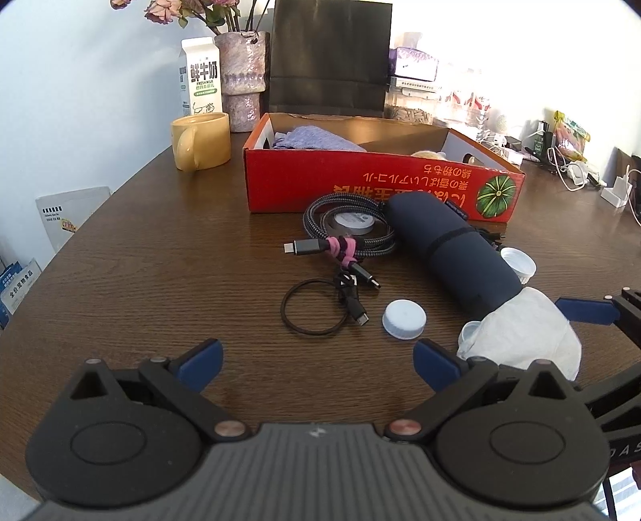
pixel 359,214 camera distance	11.5 inches.
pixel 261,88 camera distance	21.9 inches.
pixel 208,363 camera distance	4.5 inches.
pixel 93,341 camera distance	6.6 inches.
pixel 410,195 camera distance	10.2 inches.
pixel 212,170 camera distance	16.3 inches.
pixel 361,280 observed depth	9.1 inches.
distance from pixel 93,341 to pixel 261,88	23.2 inches.
